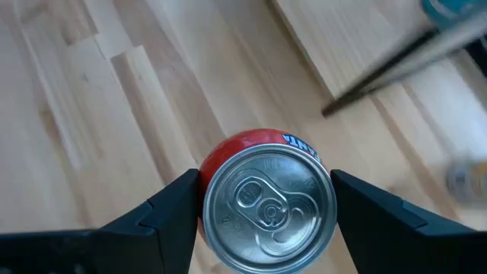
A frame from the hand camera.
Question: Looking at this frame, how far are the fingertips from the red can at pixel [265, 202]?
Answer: approx. 0.017 m

